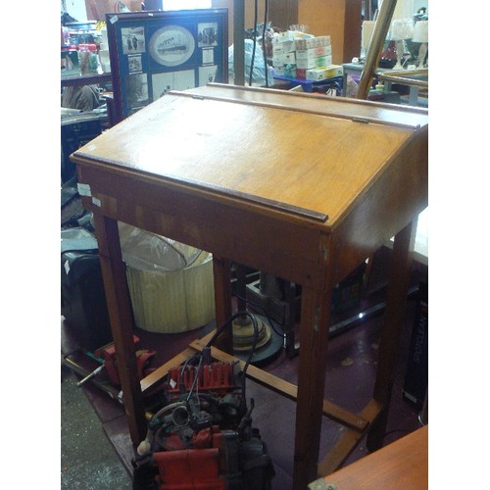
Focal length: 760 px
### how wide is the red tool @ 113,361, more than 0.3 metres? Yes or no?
No.

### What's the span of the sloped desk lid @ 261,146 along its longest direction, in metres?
Estimated 0.80 metres.

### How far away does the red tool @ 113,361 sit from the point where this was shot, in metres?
The red tool @ 113,361 sits about 2.57 metres away.

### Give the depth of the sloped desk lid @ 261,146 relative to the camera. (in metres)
Estimated at 1.84 metres.

